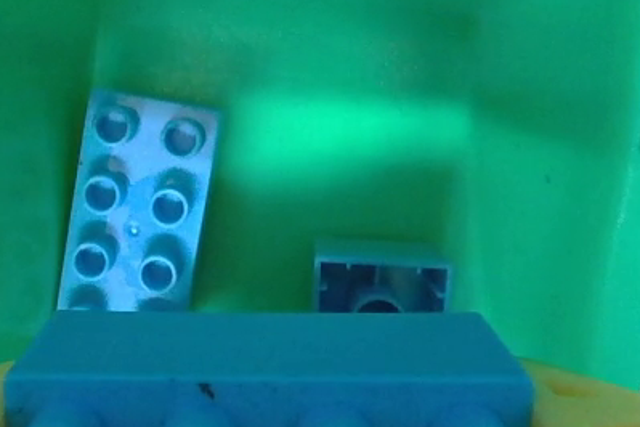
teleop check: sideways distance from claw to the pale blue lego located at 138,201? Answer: Left: 0.030 meters
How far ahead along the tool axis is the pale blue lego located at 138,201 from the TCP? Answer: Approximately 0.061 meters
